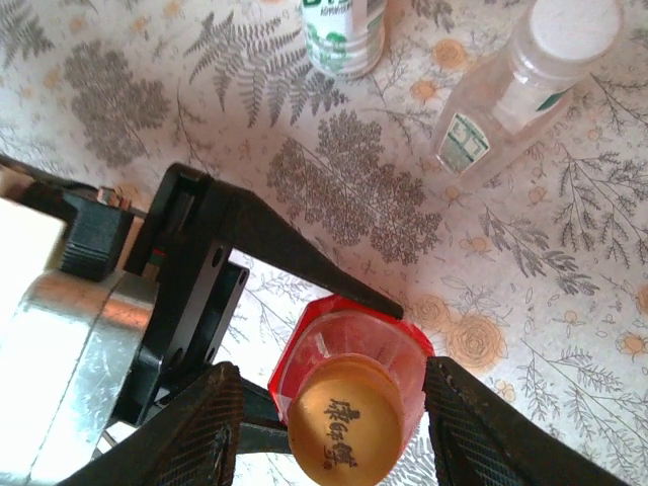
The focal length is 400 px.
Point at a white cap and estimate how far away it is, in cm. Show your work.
Pixel: (574, 30)
Endpoints: (532, 31), (619, 31)
Size in the image = 619 − 532 = 87 px
Real size ≈ 3.5 cm
Depth = focal length × real size / size in the image = 400 × 3.5 / 87 = 16.1 cm
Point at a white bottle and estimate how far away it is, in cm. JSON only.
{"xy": [342, 29], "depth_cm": 27.3}
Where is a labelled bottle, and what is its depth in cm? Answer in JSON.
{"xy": [513, 93], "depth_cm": 20.3}
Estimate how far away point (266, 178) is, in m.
0.340
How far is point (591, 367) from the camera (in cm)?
29.9
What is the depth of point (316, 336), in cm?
14.6
